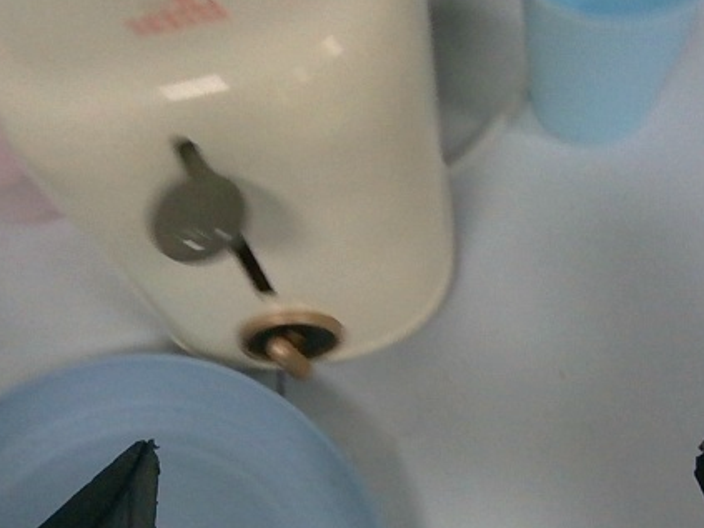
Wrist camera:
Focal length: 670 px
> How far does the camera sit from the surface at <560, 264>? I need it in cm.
32.3
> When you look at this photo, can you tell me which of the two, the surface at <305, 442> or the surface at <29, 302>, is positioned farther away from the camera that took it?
surface at <29, 302>
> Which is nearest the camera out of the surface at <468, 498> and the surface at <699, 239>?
surface at <468, 498>
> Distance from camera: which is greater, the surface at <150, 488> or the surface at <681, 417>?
surface at <681, 417>
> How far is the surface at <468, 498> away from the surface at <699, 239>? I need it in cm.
16.9
